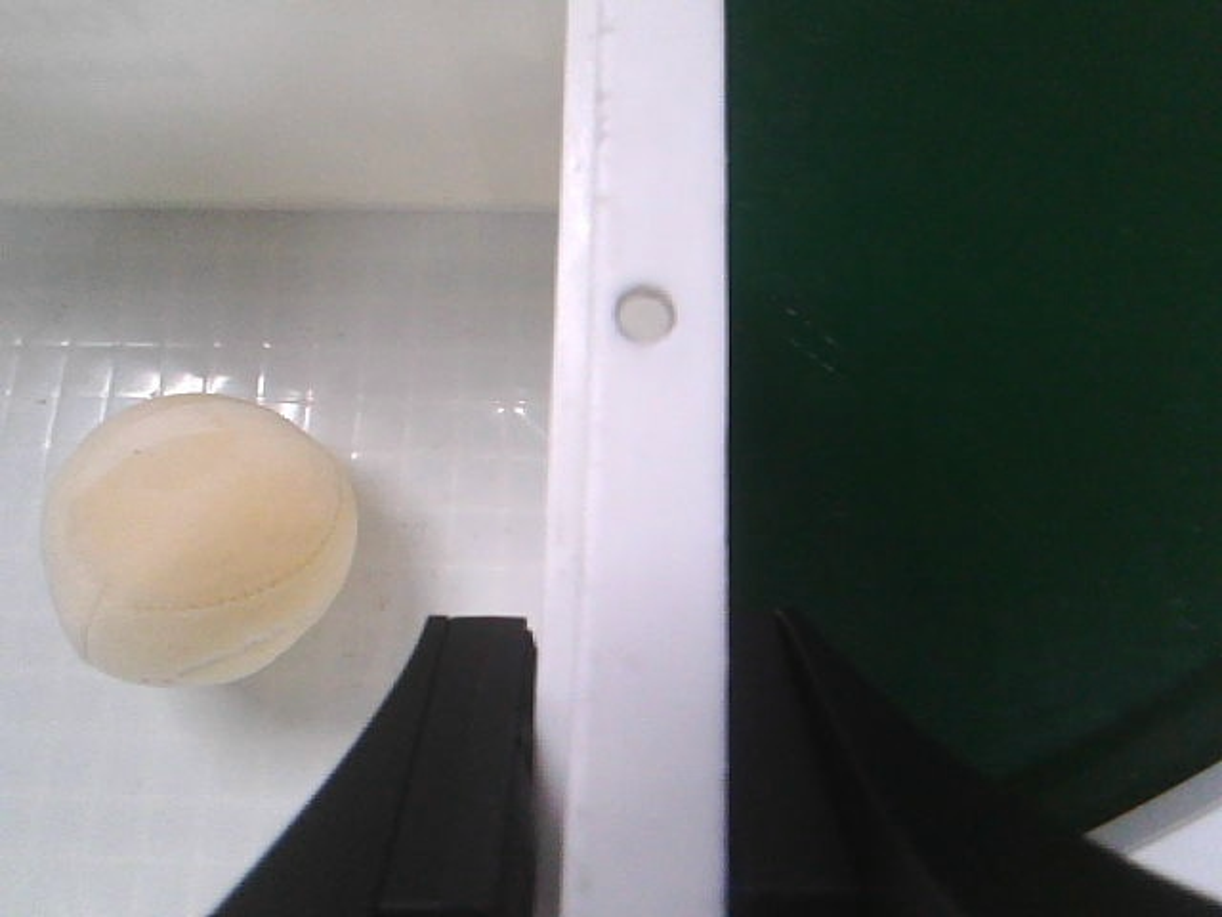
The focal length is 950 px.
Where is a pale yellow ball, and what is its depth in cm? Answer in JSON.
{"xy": [201, 541], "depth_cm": 24.6}
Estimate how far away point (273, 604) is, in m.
0.254
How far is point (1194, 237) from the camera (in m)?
0.380
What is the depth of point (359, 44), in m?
0.257
